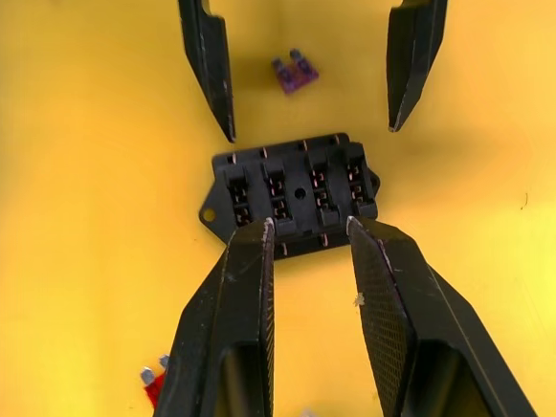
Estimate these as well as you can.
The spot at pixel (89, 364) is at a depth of 6.3 in.
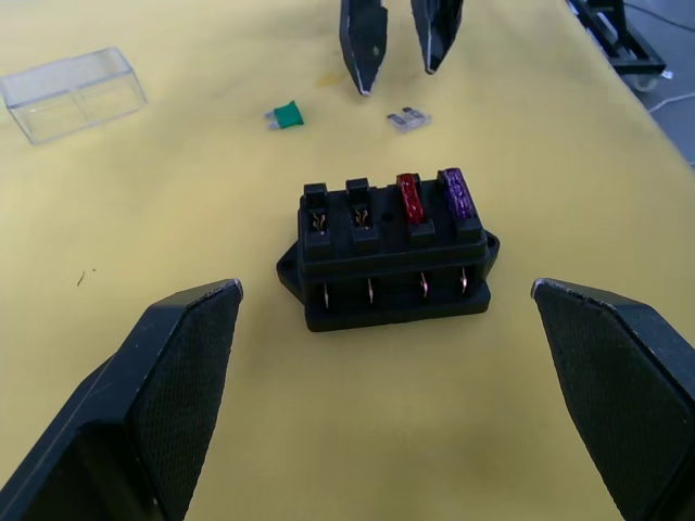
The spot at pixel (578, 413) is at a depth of 3.3 in.
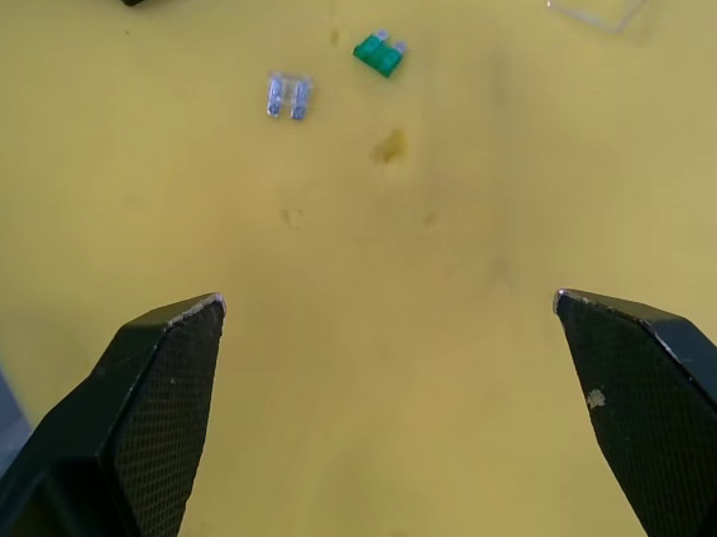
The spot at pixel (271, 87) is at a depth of 7.8 in.
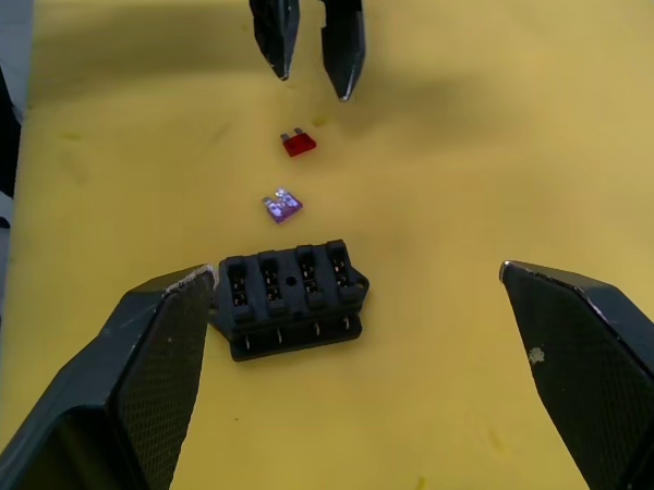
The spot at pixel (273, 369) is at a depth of 8.0 in.
